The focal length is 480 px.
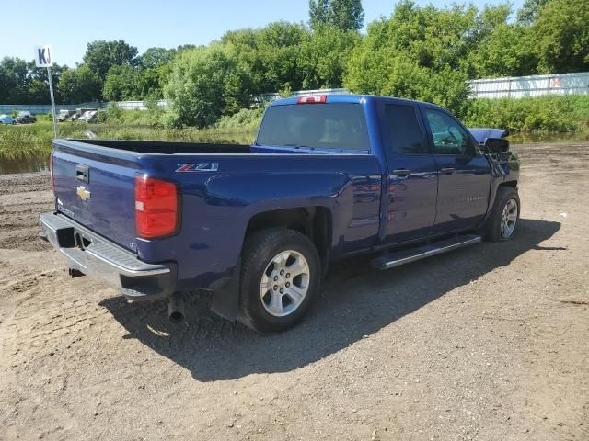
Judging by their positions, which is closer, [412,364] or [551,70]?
[412,364]

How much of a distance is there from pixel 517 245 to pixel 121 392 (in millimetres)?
5494

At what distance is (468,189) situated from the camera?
580 centimetres

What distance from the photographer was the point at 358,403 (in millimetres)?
3084

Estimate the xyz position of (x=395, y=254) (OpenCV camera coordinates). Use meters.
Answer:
(1.05, 0.35, 5.00)

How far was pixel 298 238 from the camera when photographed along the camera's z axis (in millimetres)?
3941

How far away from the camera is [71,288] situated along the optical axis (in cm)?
489

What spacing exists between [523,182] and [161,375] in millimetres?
10993

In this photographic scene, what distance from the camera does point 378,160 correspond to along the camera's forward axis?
4.57 m

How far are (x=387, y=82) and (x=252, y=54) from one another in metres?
31.8

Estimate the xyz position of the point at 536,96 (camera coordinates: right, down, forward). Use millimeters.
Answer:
(17944, -9194, 35812)

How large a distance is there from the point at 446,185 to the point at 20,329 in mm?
4419

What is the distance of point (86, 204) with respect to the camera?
388cm

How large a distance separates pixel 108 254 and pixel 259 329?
4.28 ft

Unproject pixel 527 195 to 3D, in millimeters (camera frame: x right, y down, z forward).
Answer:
(5077, -551, 10492)

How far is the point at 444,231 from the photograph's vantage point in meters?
5.65

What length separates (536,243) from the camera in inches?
265

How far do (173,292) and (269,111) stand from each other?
121 inches

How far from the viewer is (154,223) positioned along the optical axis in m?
3.17

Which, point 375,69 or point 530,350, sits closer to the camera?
point 530,350

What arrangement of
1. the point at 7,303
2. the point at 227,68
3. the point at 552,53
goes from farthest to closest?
the point at 227,68, the point at 552,53, the point at 7,303

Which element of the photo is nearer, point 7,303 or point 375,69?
point 7,303

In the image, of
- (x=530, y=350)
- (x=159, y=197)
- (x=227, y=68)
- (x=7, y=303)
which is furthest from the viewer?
(x=227, y=68)
